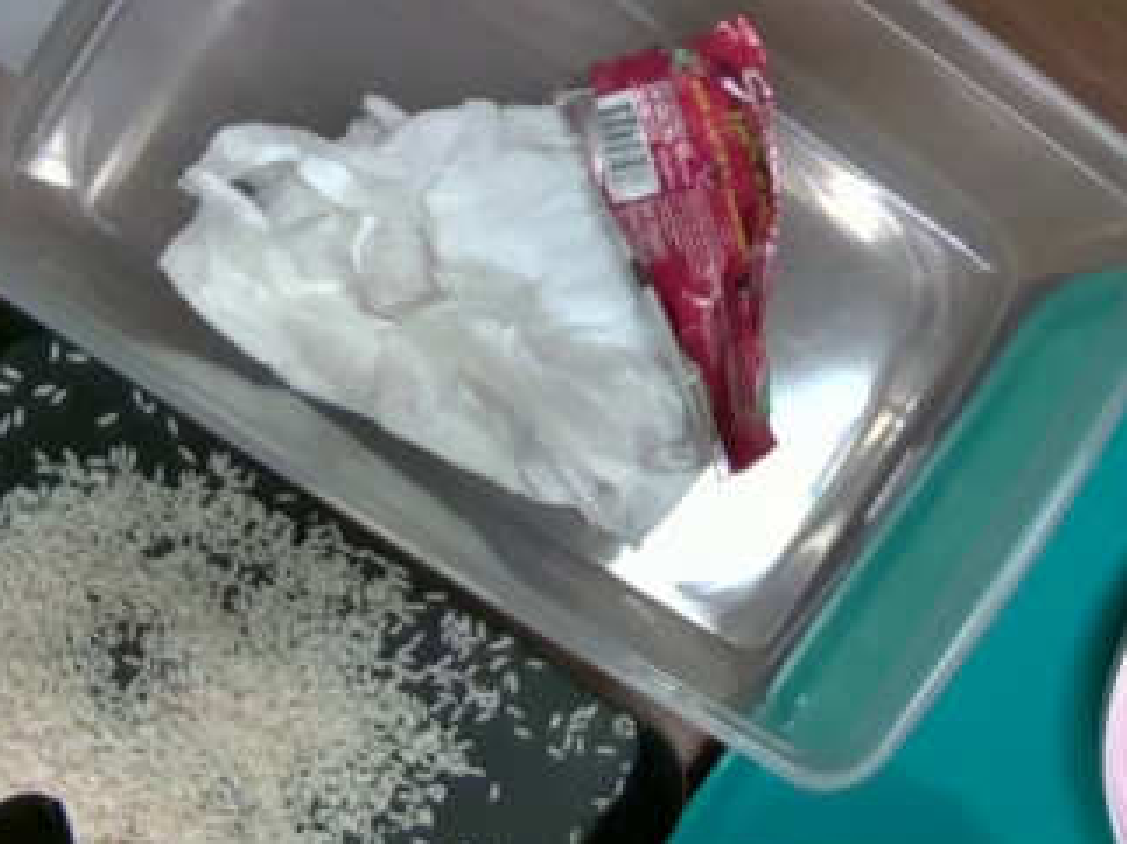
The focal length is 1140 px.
**I'd like to know the distance between the teal tray at [964, 842] and the white napkin at [397, 257].**
278 mm.

**Planning a pinch grasp on the white napkin at [397, 257]: how wide is it?**
152 mm.

**Is the white napkin at [397, 257] or is the teal tray at [964, 842] the farther one from the camera?**
The teal tray.

